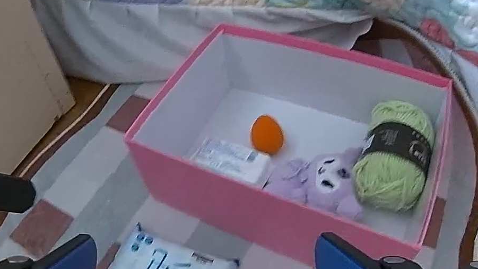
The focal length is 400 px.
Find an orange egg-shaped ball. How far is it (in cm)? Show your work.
Position in the image: (266, 132)
Edges: (251, 127), (283, 143)
Apparent size = √((283 - 251)² + (143 - 127)²) = 36 px
Physical size ≈ 4.1 cm
Distance from the camera = focal length × physical size / apparent size = 400 × 4.1 / 36 = 45.6 cm
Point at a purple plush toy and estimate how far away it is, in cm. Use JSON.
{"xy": [323, 178], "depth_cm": 38.8}
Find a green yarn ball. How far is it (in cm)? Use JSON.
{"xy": [398, 154], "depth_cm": 35.3}
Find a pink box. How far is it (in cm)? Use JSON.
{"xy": [233, 201], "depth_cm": 35.1}
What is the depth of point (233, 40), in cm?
47.8
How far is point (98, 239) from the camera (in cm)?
42.7
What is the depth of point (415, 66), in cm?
42.4
